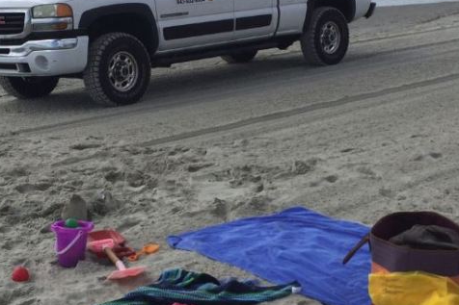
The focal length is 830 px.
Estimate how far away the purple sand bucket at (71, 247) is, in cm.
479.7
